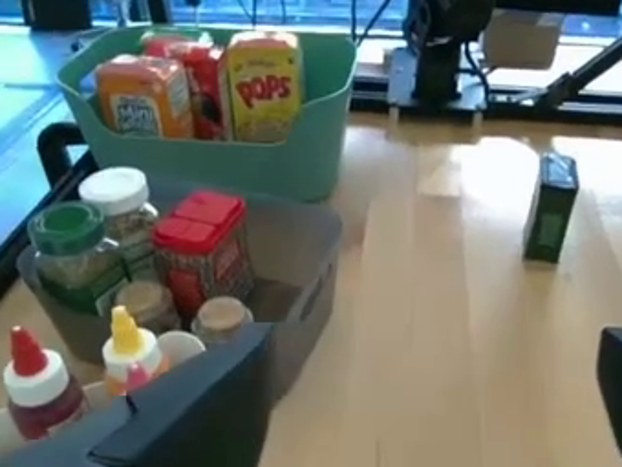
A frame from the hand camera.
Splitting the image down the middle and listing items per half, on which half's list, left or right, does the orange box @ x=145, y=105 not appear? right
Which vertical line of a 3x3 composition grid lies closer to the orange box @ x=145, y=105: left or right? left
